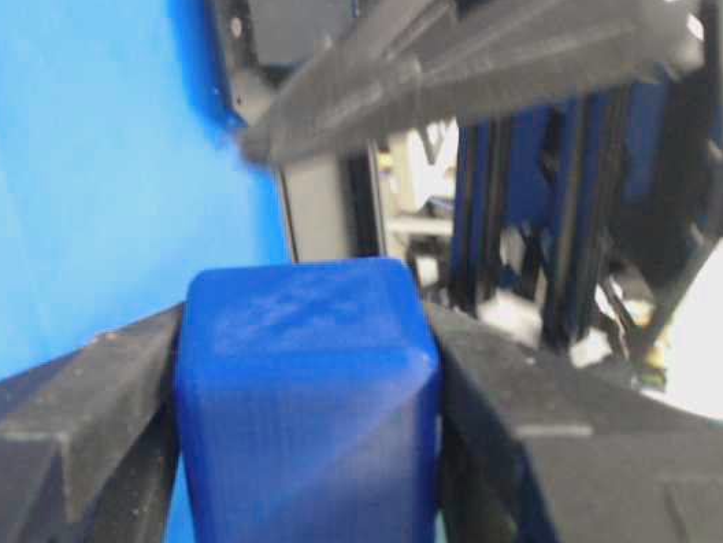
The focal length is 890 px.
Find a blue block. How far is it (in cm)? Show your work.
Pixel: (307, 412)
Opposite edges: (177, 425), (440, 407)
Span in the image = sqrt((440 - 177)^2 + (425 - 407)^2) = 264 px
Real span ≈ 3.7 cm
Distance = focal length * real span / span in the image = 890 * 3.7 / 264 = 12.5 cm
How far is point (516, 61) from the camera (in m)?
0.163
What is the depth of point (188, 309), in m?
0.137
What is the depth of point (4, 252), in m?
0.415
